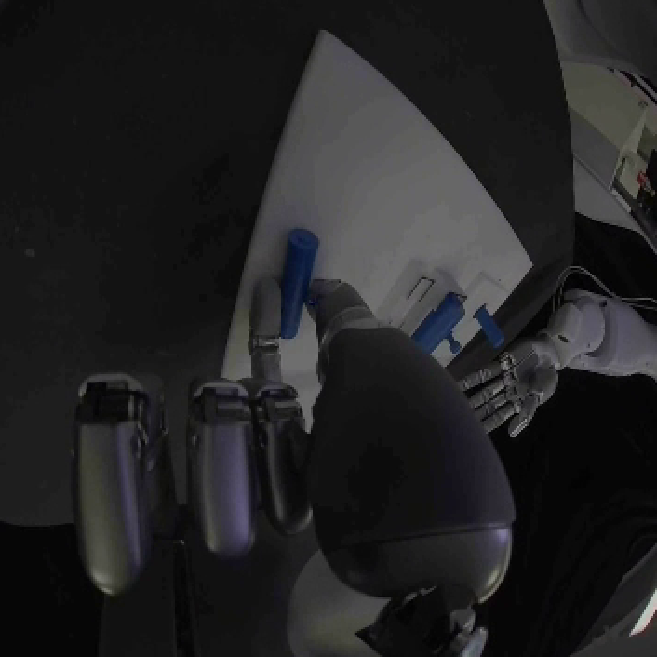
in the picture how much farther away the spot at x=447, y=287 is than the spot at x=423, y=222
=> 5.9cm
in the picture how much farther away the spot at x=430, y=207 is than the spot at x=281, y=218
=> 3.6cm
in the picture how much farther away the spot at x=432, y=309 is than the spot at x=183, y=183
=> 13.2cm
Estimate how far from the lens the spot at x=268, y=198 is.
=> 10.2cm
